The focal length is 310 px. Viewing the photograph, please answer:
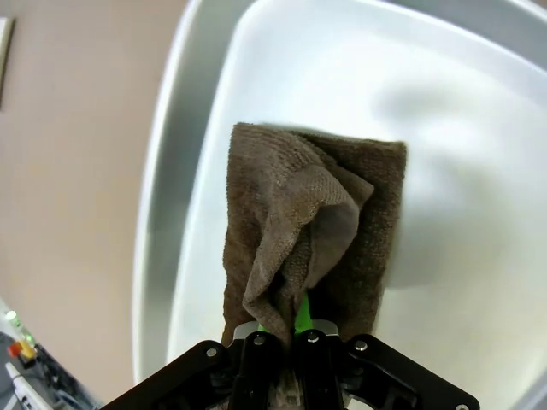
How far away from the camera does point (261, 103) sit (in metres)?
0.144

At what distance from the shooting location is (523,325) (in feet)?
0.407

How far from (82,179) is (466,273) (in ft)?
0.846

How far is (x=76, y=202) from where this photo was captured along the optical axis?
216 mm

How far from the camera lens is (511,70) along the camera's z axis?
100 mm

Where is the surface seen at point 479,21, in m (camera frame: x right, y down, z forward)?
(0.089, -0.082, 0.096)

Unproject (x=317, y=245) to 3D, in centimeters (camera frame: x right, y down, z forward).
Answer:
(1.5, 1.2, 10.9)

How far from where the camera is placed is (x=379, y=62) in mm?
122

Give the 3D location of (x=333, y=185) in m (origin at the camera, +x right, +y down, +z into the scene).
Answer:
(0.020, -0.009, 0.104)

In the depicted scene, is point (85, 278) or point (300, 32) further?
point (85, 278)

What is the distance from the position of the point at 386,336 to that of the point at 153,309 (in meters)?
0.146

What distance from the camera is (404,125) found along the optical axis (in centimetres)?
12.6

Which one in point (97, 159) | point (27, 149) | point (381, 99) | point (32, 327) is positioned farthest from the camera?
point (32, 327)

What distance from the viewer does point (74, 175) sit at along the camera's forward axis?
21.0 cm

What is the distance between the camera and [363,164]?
0.128 metres

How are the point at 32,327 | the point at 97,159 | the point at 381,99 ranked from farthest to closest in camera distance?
the point at 32,327
the point at 97,159
the point at 381,99

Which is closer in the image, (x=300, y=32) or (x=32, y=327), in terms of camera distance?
(x=300, y=32)

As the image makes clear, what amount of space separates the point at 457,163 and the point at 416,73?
4.4 cm

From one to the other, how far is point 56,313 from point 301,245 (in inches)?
12.98

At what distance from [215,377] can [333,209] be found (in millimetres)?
68

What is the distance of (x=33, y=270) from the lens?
28.2 cm

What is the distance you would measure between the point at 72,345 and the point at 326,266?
34.4cm

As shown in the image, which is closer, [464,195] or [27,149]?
[464,195]
